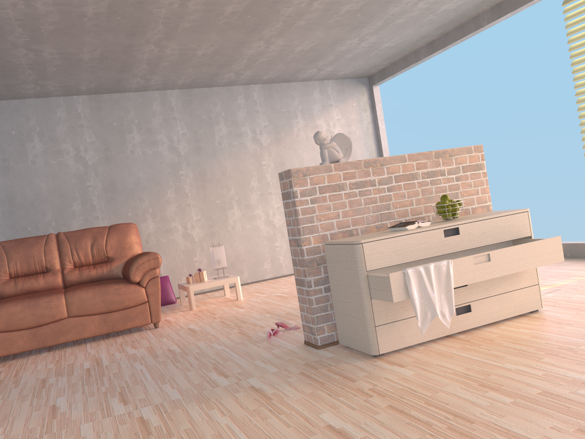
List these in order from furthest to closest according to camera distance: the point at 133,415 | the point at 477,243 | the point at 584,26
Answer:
the point at 584,26, the point at 477,243, the point at 133,415

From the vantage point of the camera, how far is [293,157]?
7150mm

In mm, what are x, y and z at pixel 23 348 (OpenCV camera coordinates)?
(-2108, 1013, 4326)

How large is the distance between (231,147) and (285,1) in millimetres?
2682

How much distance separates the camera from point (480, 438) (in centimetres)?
176

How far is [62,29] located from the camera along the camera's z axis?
14.0 feet

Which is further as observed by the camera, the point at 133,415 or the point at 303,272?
the point at 303,272

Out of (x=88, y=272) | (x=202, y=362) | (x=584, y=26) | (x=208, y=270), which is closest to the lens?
(x=202, y=362)

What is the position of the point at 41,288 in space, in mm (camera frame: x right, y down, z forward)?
(-2235, 619, 4919)

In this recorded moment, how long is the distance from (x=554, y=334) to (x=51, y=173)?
5278 mm

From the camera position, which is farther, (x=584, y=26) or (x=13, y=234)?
(x=13, y=234)

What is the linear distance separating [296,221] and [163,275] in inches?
144

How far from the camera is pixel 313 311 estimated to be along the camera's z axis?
10.5ft

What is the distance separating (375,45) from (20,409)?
490cm

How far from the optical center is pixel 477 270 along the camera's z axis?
9.23ft

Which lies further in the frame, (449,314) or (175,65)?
(175,65)

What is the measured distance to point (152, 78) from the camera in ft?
19.6

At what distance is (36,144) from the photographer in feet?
19.8

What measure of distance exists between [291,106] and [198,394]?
507 centimetres

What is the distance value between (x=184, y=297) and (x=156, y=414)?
136 inches

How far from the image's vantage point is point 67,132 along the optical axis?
6.15 m

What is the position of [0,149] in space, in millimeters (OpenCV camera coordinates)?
(-3115, -746, 5888)

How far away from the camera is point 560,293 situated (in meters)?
3.65
